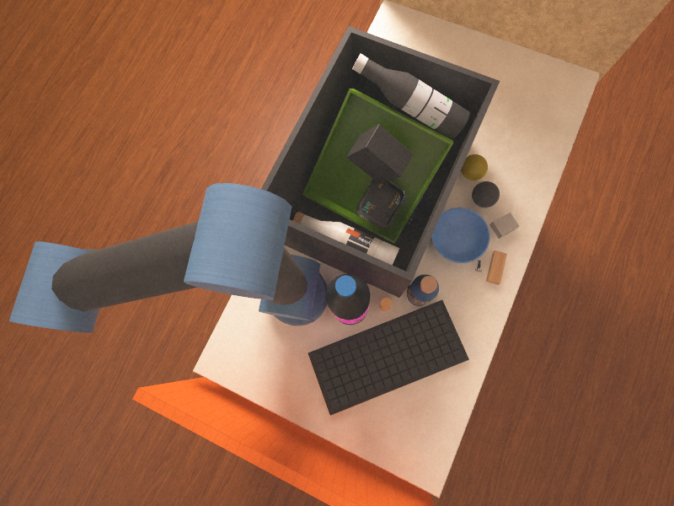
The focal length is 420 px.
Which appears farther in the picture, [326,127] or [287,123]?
[287,123]

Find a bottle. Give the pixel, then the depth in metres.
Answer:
(415, 98), 0.770 metres

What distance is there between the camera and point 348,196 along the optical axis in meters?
0.909

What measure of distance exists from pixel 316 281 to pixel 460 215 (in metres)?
0.360

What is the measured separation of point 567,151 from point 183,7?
193.6 cm

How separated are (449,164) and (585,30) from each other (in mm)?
398

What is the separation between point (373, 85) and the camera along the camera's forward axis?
36.36 inches

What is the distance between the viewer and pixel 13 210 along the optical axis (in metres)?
1.858

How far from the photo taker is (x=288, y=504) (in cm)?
153.4

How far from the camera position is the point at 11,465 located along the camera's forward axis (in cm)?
161.6

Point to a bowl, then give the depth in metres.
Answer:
(461, 235), 0.919 metres

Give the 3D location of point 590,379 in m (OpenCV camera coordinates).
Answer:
(0.943, 0.469, 1.576)

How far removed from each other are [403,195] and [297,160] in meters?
0.224

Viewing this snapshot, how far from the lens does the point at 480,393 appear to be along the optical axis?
1585mm

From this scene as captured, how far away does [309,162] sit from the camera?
2.946 feet

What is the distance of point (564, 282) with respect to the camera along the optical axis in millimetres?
1660

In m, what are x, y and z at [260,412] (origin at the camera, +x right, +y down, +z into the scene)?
(-0.167, 0.350, 0.927)

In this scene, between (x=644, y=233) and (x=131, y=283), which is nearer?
(x=131, y=283)

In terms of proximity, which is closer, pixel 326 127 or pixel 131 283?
pixel 131 283
